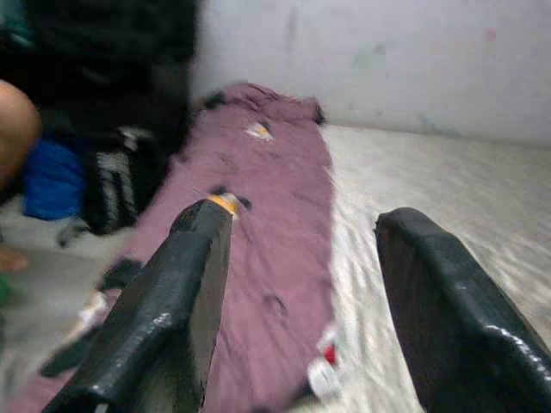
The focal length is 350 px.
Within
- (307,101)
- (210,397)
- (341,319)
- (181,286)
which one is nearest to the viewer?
(181,286)

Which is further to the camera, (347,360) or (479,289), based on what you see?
(347,360)

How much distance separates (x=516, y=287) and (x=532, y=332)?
785 mm

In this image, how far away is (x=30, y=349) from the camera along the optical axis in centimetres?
92.4

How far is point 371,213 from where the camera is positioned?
889 mm

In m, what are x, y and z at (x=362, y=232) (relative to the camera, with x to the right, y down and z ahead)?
(0.203, 0.073, 0.816)

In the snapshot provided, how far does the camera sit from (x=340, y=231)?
81.3 cm

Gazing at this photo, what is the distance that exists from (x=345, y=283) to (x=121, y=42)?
2.914 feet

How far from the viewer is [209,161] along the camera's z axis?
1.012 m

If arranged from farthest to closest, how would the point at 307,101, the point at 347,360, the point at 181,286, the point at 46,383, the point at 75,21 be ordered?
the point at 307,101 → the point at 75,21 → the point at 347,360 → the point at 46,383 → the point at 181,286

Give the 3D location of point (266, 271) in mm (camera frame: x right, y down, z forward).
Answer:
(-15, 127, 638)

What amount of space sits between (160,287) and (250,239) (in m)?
0.665

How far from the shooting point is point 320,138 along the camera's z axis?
1.224 metres

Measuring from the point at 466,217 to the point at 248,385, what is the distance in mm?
740

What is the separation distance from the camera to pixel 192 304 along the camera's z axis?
0.197 feet

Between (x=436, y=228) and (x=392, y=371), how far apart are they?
20.38 inches

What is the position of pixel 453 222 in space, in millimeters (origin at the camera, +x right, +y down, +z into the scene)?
(450, 53, 881)

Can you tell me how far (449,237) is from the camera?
0.076m

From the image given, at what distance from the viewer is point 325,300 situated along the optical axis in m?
0.581

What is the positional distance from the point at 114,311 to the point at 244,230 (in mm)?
698

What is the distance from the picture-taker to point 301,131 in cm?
126.1

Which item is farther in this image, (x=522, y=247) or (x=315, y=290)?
(x=522, y=247)

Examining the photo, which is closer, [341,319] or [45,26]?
[341,319]
